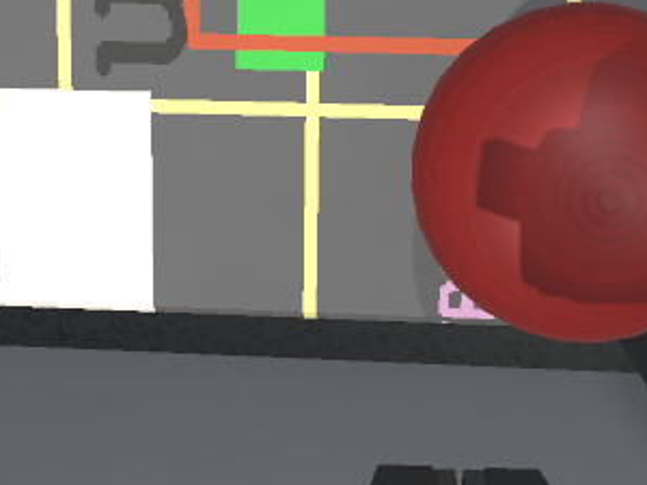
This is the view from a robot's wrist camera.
which one is more distant point (227, 35) or point (477, 67)
Point (227, 35).

From the camera's point of view, is point (9, 300) more than 0.5 meters away? (Y/N)
N.

Tell me how far it is between the ball near (585, 171) and point (632, 104). [m]
Around 0.014 meters.

